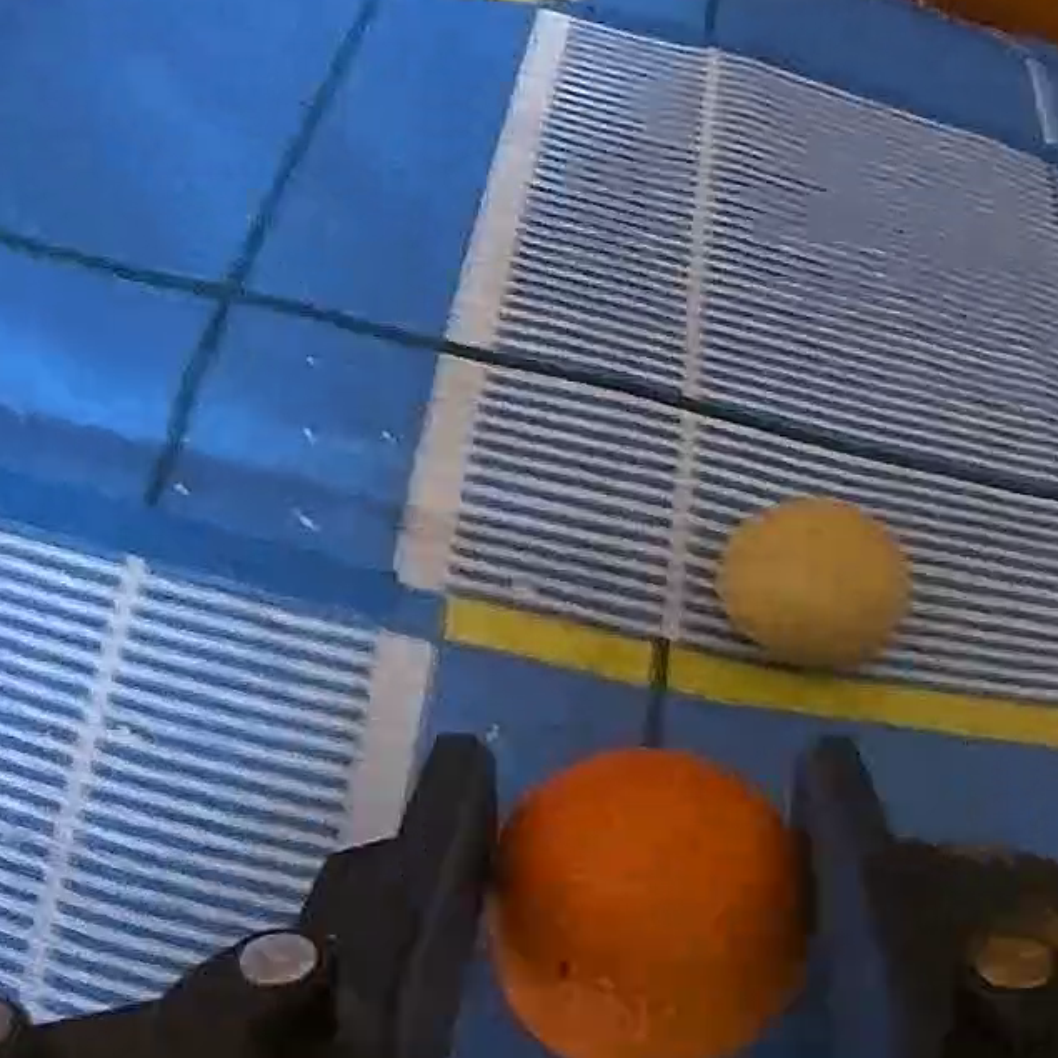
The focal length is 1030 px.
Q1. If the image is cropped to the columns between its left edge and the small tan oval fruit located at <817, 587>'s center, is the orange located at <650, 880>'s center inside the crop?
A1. yes

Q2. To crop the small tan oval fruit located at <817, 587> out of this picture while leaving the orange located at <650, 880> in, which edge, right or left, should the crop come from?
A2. right

